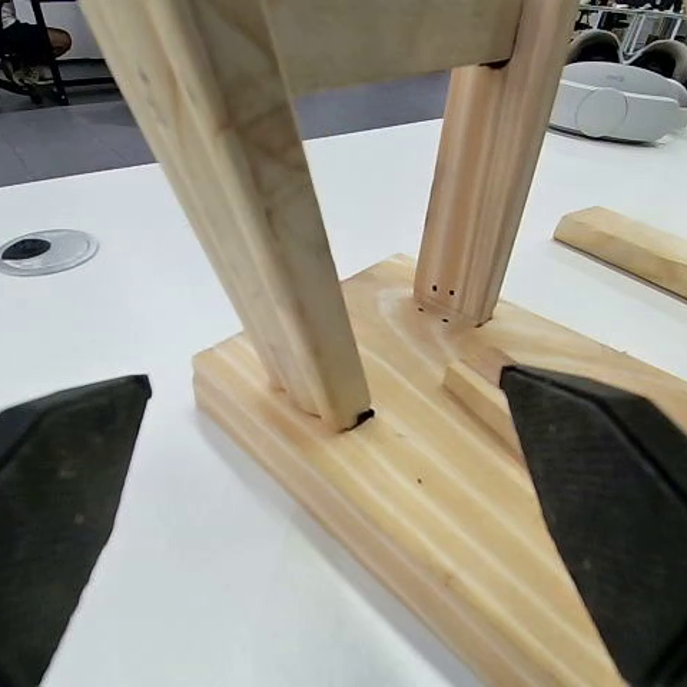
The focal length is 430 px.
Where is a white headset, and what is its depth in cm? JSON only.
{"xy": [633, 100], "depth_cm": 51.0}
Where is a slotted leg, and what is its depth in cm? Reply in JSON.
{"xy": [497, 110], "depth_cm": 15.7}
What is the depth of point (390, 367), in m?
0.18
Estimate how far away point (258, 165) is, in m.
0.09
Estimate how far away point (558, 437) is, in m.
0.08
